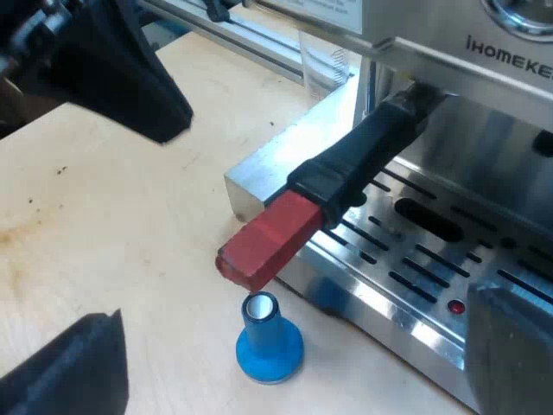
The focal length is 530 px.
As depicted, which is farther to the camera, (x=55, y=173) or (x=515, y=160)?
(x=55, y=173)

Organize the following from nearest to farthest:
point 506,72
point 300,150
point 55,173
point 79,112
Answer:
point 506,72 → point 300,150 → point 55,173 → point 79,112

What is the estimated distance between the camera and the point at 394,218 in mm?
402

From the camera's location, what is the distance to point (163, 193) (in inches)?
20.61

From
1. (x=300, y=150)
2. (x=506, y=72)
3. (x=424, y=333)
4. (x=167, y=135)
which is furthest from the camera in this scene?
(x=300, y=150)

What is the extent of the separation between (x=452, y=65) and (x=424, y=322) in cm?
18.5

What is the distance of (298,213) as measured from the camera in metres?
0.249

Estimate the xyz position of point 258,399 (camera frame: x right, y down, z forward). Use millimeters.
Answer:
(-18, 131, 379)

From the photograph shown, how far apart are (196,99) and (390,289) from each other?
361 millimetres

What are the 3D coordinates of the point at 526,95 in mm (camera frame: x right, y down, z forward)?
(92, -46, 202)

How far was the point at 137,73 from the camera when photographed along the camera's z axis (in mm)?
245

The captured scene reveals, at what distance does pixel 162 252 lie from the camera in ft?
1.560

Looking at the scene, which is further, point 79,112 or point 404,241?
point 79,112

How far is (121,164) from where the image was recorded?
55.7cm

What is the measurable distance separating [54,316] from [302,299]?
0.207 meters

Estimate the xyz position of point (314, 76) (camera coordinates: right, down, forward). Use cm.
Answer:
(2.9, -13.8, 51.8)

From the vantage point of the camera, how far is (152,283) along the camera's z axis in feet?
1.493

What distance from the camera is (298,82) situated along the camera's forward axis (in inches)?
24.19

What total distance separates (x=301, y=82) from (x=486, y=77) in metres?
0.419

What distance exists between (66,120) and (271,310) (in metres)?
0.401

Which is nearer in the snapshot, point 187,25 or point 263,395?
point 263,395

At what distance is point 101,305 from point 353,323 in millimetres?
210

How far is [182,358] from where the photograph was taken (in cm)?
40.6
